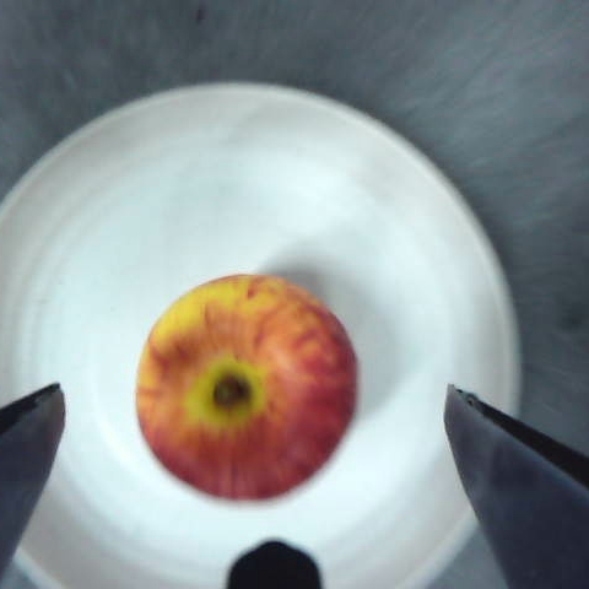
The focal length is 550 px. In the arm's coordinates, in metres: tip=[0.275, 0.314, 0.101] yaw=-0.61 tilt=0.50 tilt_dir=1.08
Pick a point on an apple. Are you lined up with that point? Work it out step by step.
Apple: at (244, 385)
Spot straight below the gripper: (270, 395)
Error right in the image ≈ -0.007 m
Error up in the image ≈ 0.003 m
Image right, in the arm's axes = (cos(yaw), sin(yaw)) = (cos(-0.61), sin(-0.61)) = (0.820, -0.573)
Image up, in the arm's axes = (-sin(yaw), cos(yaw)) = (0.573, 0.820)
Move = error right × image right + error up × image up = -0.007 × (0.820, -0.573) + 0.003 × (0.573, 0.820) = (-0.004, 0.006) m
Target = tip + move = (0.275, 0.314) + (-0.004, 0.006) = (0.271, 0.320) m
Distance to move = √((-0.004)² + 0.006²) = 0.007 m
Lined up (within 0.02 m)? 0.007 < 0.02, so yes
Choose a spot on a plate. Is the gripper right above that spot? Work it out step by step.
Plate: at (234, 185)
Spot straight below the gripper: (270, 395)
Error right in the image ≈ -0.019 m
Error up in the image ≈ 0.079 m
Image right, in the arm's axes = (cos(yaw), sin(yaw)) = (cos(-0.61), sin(-0.61)) = (0.820, -0.573)
Image up, in the arm's axes = (-sin(yaw), cos(yaw)) = (0.573, 0.820)
Move = error right × image right + error up × image up = -0.019 × (0.820, -0.573) + 0.079 × (0.573, 0.820) = (0.030, 0.076) m
Target = tip + move = (0.275, 0.314) + (0.030, 0.076) = (0.305, 0.390) m
Distance to move = √(0.030² + 0.076²) = 0.082 m
Lined up (within 0.02 m)? 0.082 ≥ 0.02, so no
